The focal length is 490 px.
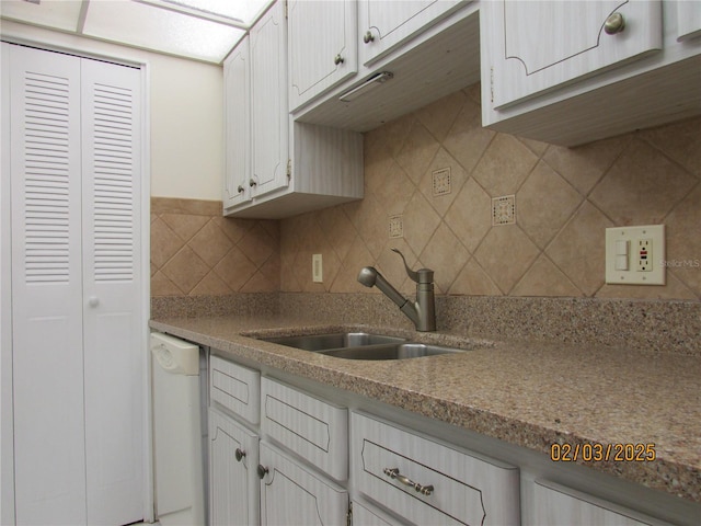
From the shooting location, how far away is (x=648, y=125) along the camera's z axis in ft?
3.44

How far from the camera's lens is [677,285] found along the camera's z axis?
1015mm

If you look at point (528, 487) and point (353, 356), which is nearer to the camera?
point (528, 487)

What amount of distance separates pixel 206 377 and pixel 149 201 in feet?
3.26

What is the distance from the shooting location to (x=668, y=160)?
1.03 m

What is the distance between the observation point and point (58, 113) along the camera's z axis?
206cm

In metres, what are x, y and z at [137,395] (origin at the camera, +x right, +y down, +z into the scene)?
(-0.96, 0.60, 2.21)

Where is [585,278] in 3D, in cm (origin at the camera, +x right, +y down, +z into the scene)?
(56, 4, 117)

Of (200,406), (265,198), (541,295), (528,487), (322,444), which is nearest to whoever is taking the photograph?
(528,487)

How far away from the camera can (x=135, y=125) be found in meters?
2.25

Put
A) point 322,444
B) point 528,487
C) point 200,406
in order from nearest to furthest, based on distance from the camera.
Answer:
point 528,487 → point 322,444 → point 200,406

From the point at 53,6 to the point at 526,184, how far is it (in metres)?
1.91

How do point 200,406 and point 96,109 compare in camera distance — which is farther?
point 96,109

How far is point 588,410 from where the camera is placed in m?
0.60

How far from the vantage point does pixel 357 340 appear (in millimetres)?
1791

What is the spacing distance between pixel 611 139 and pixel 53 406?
223 centimetres

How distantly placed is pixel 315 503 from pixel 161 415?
125 cm

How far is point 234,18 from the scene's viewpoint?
6.73ft

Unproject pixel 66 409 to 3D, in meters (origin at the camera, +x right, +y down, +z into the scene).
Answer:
(-1.20, 0.61, 2.05)

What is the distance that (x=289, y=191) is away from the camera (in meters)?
1.85

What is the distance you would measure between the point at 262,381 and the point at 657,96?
107 centimetres

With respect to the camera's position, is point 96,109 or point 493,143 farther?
point 96,109

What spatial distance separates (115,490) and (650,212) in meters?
2.29
